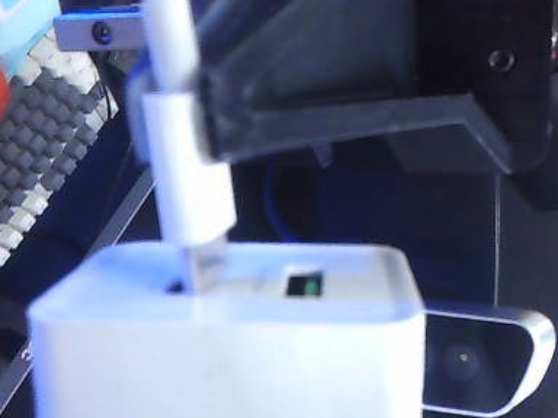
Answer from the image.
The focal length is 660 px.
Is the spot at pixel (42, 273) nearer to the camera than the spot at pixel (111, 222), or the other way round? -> spot at pixel (111, 222)
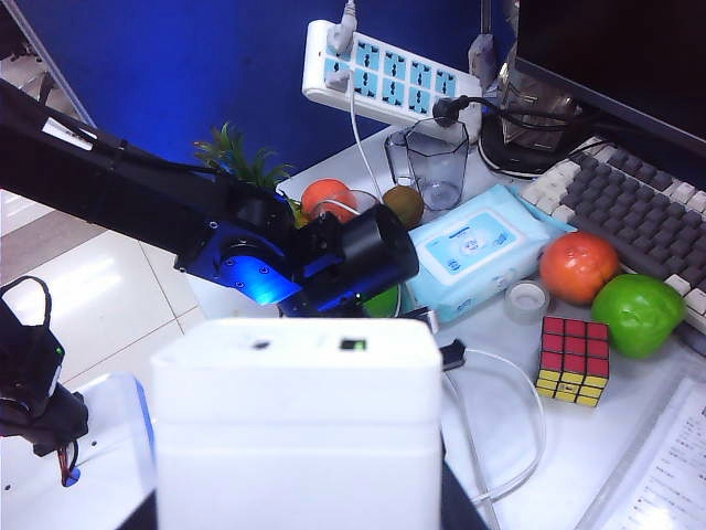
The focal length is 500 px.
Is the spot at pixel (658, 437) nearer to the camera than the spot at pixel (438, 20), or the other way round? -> spot at pixel (658, 437)
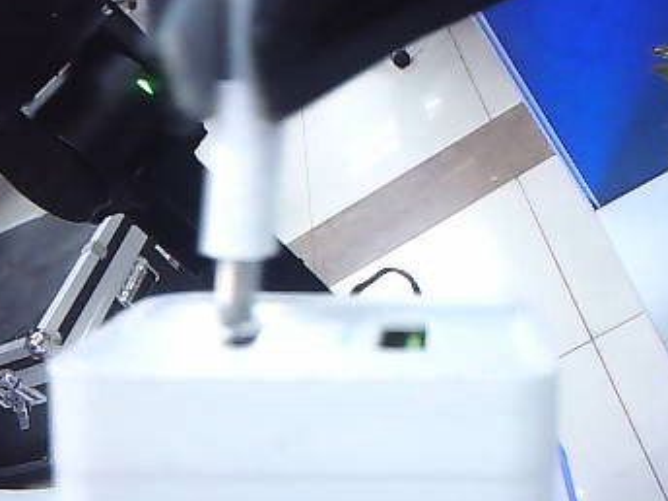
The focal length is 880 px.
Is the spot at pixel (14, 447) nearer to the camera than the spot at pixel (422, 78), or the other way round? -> spot at pixel (14, 447)
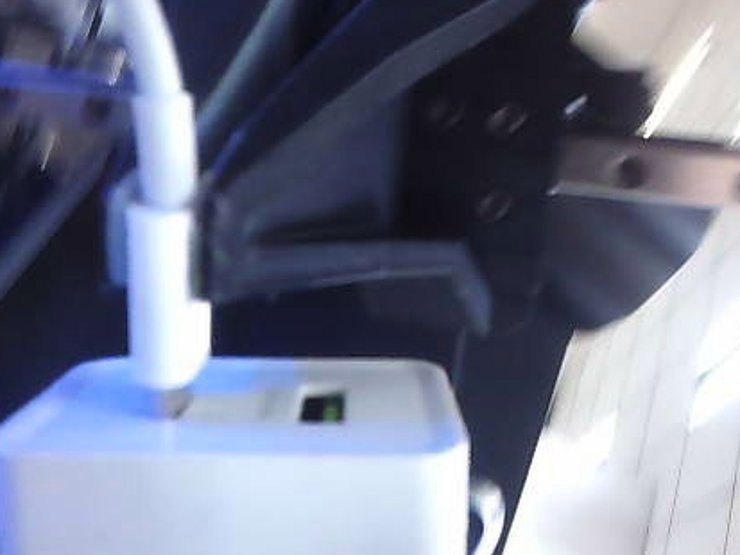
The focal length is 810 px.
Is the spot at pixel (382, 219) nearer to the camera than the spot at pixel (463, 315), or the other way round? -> spot at pixel (382, 219)
